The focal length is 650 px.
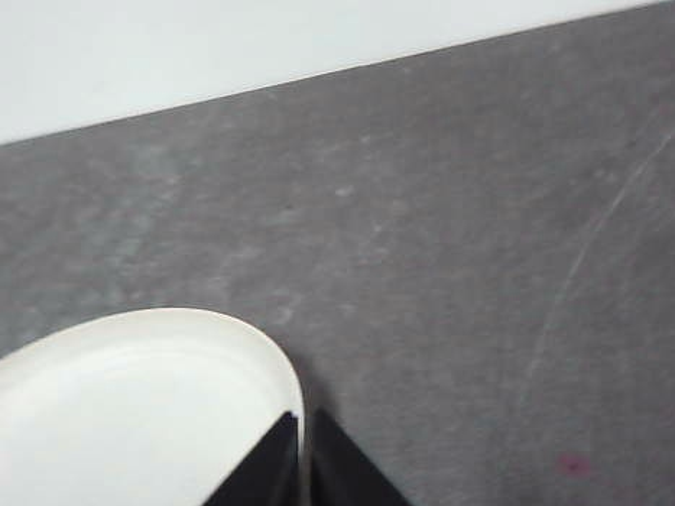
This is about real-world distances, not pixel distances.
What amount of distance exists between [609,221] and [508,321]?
98 millimetres

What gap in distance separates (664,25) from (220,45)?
413mm

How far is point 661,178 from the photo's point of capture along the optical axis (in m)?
0.40

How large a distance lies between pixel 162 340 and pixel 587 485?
218 millimetres

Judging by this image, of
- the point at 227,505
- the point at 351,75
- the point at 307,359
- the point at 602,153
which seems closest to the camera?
the point at 227,505

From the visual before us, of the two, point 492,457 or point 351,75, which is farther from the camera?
point 351,75

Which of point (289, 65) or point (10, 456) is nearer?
point (10, 456)

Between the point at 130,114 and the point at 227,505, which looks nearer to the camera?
the point at 227,505

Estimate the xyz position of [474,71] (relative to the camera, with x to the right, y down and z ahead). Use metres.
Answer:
(0.126, -0.167, 0.617)

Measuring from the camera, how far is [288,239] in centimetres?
43.4

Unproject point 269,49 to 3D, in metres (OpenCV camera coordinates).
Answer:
(-0.070, -0.207, 0.671)

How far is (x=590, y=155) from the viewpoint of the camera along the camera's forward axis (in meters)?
0.44

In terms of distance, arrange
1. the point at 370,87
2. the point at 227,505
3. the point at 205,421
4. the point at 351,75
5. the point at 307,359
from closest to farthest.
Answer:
1. the point at 227,505
2. the point at 205,421
3. the point at 307,359
4. the point at 370,87
5. the point at 351,75

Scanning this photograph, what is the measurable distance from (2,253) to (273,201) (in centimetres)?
22.8

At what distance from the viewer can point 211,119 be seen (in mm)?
677

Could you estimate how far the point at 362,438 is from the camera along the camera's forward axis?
10.90 inches

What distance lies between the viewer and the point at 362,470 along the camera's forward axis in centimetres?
9.6

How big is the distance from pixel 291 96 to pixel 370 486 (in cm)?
62.5

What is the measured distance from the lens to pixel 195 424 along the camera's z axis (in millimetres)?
299

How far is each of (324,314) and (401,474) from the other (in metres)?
0.12

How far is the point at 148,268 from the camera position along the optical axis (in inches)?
17.49

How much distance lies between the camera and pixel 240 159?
567 millimetres

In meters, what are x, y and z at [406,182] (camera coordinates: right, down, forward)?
(0.049, -0.049, 0.463)
